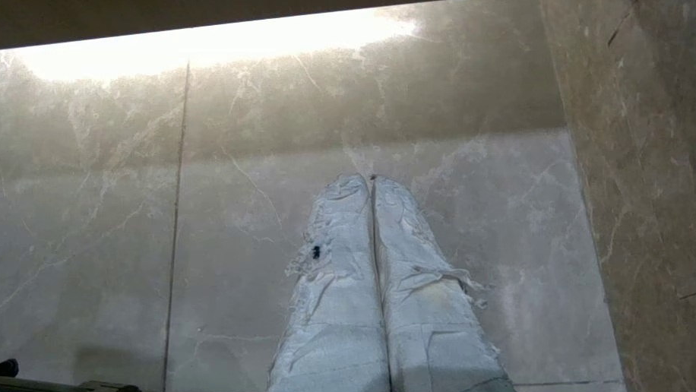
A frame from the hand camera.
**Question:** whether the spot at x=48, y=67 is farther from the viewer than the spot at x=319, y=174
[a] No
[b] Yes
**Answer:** b

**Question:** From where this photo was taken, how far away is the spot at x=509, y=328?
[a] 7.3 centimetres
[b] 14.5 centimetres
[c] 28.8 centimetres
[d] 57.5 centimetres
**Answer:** d

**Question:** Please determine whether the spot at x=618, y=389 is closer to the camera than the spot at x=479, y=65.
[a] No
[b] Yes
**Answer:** b

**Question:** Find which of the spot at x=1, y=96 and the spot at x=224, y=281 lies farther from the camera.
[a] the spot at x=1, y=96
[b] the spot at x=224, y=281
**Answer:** a

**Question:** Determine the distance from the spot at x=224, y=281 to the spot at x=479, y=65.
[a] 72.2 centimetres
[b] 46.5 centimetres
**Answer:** b

